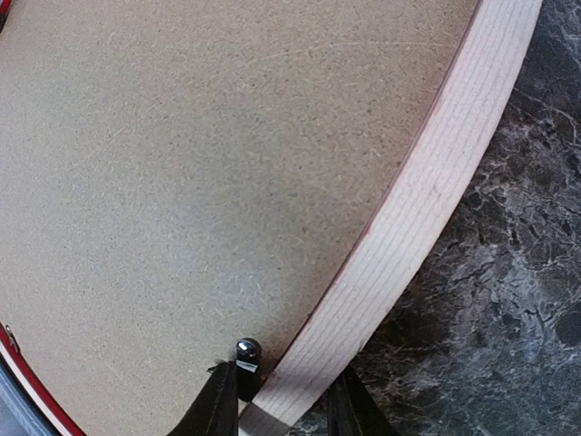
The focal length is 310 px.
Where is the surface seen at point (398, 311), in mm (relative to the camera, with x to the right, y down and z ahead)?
(36, 29, 89)

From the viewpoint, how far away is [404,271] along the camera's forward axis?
7.6 centimetres

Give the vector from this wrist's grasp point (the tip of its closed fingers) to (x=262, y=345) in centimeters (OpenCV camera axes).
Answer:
(-0.7, -0.9, 0.6)

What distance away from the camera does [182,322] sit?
0.353ft

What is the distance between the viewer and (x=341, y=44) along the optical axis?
8.6cm

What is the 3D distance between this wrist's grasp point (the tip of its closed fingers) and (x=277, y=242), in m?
0.04

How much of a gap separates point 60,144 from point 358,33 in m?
0.14

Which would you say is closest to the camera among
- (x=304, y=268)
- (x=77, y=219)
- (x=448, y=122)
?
(x=448, y=122)

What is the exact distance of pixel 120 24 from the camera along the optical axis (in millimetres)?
109

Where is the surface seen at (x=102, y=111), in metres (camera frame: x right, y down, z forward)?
(-0.078, -0.046, 0.113)

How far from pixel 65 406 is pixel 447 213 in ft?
0.74

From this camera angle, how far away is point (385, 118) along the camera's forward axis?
0.278 feet

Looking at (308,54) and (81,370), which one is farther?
(81,370)

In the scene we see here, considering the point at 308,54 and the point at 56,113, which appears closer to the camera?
the point at 308,54

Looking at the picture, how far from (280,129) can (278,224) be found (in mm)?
29

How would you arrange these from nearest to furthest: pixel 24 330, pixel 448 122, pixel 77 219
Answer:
pixel 448 122 < pixel 77 219 < pixel 24 330

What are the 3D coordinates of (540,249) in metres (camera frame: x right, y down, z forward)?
(0.081, 0.010, 0.074)

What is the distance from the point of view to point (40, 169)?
127 millimetres

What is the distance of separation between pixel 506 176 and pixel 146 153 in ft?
0.40

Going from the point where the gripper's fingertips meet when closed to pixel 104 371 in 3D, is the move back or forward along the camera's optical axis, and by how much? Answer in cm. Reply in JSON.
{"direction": "forward", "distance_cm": 3.0}

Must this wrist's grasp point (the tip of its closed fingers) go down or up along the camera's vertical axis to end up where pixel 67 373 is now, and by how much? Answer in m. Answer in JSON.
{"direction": "down", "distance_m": 0.037}

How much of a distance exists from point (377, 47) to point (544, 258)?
85 millimetres

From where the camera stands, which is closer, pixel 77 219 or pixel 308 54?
pixel 308 54

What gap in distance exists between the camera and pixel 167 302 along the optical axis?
0.11 meters

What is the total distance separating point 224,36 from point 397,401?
5.60 inches

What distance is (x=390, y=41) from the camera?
0.268 ft

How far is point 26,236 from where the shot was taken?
5.26 inches
